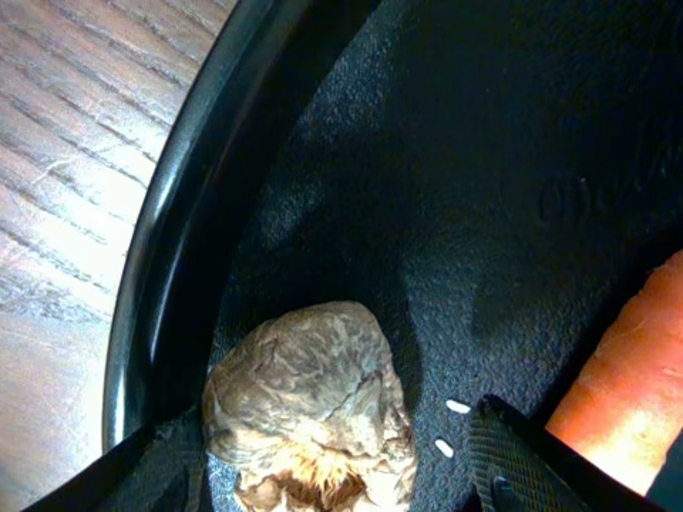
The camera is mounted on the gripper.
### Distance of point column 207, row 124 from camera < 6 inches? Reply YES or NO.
YES

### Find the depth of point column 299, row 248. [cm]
9.8

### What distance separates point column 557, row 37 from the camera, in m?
0.088

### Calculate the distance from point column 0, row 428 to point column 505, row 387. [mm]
126

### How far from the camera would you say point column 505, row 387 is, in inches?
4.6

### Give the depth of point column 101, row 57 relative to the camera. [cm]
8.4

